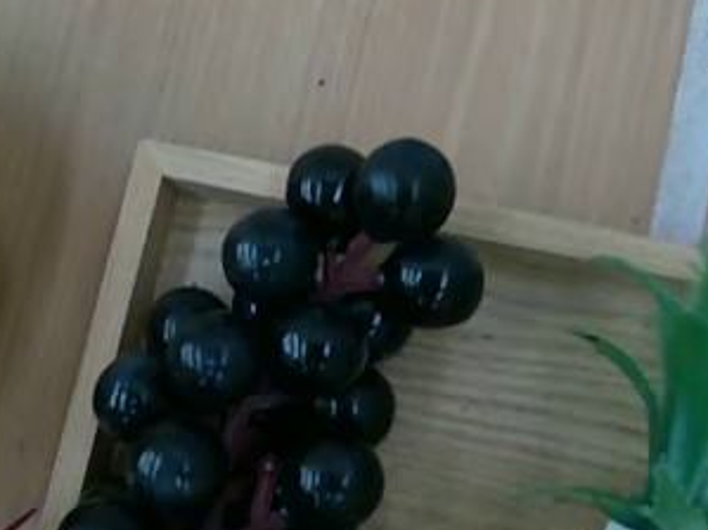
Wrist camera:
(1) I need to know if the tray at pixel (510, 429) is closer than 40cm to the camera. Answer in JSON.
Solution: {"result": true}
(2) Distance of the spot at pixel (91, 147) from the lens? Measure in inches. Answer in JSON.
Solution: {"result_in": 9.9}
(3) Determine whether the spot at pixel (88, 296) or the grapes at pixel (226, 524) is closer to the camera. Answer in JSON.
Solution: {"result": "grapes at pixel (226, 524)"}
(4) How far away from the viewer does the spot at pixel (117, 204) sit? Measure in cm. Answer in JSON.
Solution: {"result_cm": 24.7}
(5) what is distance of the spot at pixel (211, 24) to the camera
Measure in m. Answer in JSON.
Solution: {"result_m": 0.255}
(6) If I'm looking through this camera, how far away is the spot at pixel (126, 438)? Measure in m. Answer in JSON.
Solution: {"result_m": 0.193}
